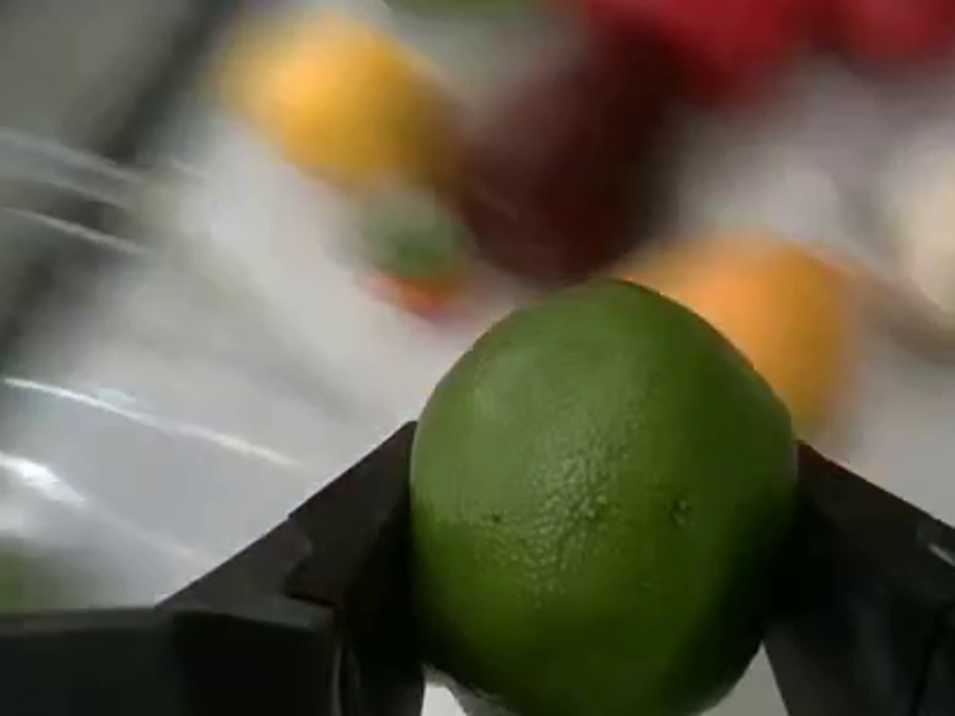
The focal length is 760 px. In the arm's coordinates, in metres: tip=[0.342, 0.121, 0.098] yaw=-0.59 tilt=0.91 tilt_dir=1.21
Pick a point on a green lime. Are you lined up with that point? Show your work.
Green lime: at (598, 506)
Where the gripper would land if lowered straight down: (587, 464)
Error right in the picture: about 0.008 m
Error up in the picture: about -0.017 m
Picture right, in the arm's axes = (cos(yaw), sin(yaw)) = (cos(-0.59), sin(-0.59)) = (0.831, -0.556)
Picture up, in the arm's axes = (-sin(yaw), cos(yaw)) = (0.556, 0.831)
Move = error right * picture right + error up * picture up = 0.008 * (0.831, -0.556) + (-0.017) * (0.556, 0.831) = (-0.003, -0.019) m
Target = tip + move = (0.342, 0.121) + (-0.003, -0.019) = (0.339, 0.102) m
Length of the move = sqrt((-0.003)^2 + (-0.019)^2) = 0.019 m
Lined up (within 0.02 m)? 0.019 < 0.02, so yes
